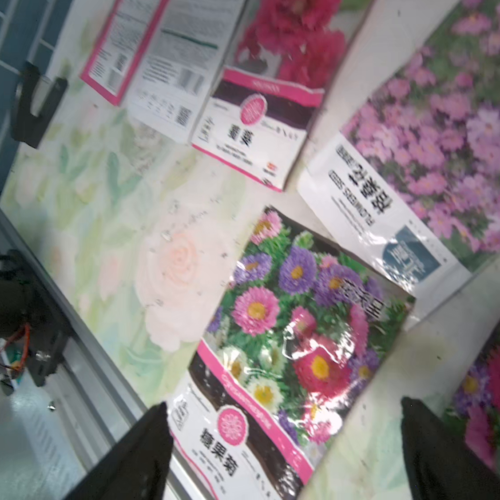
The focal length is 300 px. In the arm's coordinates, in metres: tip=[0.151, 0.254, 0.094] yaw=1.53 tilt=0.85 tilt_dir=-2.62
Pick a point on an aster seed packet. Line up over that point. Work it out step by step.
Aster seed packet: pixel (289, 336)
Going straight down, the gripper lands at: (357, 374)
Error right in the picture ~ -0.042 m
Error up in the picture ~ 0.017 m
Picture right, in the arm's axes = (cos(yaw), sin(yaw)) = (cos(1.53), sin(1.53)) = (0.041, 0.999)
Picture up, in the arm's axes = (-sin(yaw), cos(yaw)) = (-0.999, 0.041)
Move = error right * picture right + error up * picture up = -0.042 * (0.041, 0.999) + 0.017 * (-0.999, 0.041) = (-0.019, -0.041) m
New position = tip + move = (0.151, 0.254) + (-0.019, -0.041) = (0.132, 0.213) m
Distance to move = sqrt((-0.019)**2 + (-0.041)**2) = 0.045 m
Lined up already (within 0.02 m)? 0.045 >= 0.02, so no
